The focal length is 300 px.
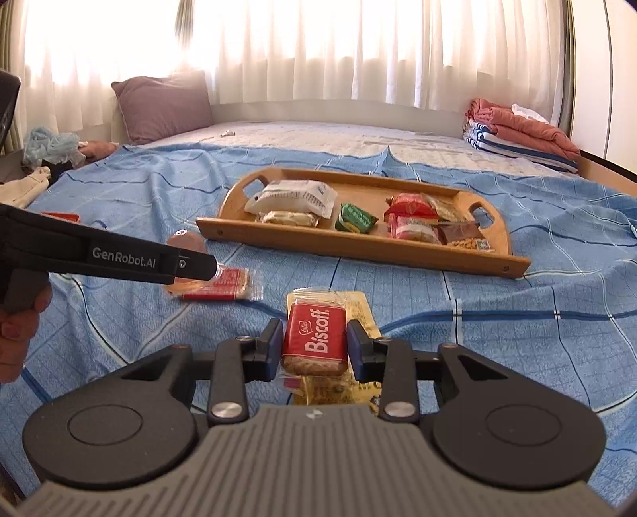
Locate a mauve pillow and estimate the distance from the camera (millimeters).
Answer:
(161, 105), 1251 millimeters

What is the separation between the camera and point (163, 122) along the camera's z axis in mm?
1291

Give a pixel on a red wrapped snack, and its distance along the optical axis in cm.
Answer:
(223, 284), 24.0 cm

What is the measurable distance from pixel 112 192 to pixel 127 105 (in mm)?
988

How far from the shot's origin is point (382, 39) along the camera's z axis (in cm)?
124.7

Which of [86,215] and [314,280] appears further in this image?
[86,215]

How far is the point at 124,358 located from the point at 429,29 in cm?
174.6

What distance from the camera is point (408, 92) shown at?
4.464 feet

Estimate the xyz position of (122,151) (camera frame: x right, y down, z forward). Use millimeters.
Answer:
(-738, -391, 909)

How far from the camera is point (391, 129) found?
1454 mm

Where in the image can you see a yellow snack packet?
(354, 314)

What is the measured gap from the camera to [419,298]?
24.5 cm

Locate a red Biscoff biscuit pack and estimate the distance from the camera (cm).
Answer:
[315,337], 12.3 cm

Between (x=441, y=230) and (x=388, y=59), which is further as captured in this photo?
(x=388, y=59)

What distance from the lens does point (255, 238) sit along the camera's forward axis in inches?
12.28

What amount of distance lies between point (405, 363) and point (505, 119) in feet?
4.375

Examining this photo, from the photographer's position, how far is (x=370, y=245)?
0.950 feet

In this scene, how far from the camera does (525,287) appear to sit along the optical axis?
257 mm

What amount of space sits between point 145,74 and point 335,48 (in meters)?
1.070

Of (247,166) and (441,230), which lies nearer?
(441,230)

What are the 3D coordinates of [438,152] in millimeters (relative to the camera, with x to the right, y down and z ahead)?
(432, -361, 943)
